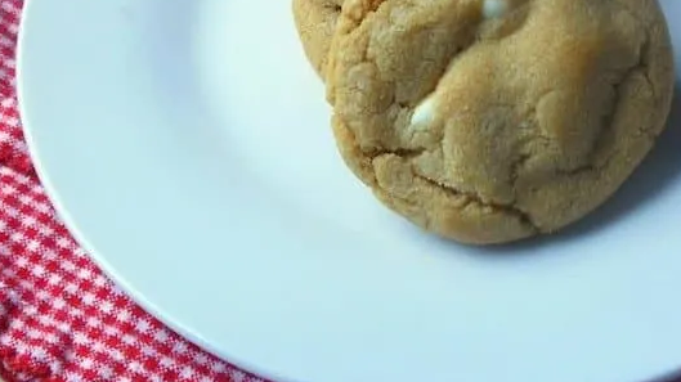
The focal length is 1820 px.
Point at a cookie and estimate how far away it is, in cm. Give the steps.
Position in the image: (498, 73)
Edge pixels: (337, 142), (659, 5)
Apparent span = sqrt((659 - 337)^2 + (142 - 5)^2) = 350 px
True span ≈ 7.2 cm
Depth = focal length * true span / apparent span = 1820 * 7.2 / 350 = 37.4 cm
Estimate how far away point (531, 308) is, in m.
0.366
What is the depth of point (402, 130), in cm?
37.2
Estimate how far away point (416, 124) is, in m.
0.371
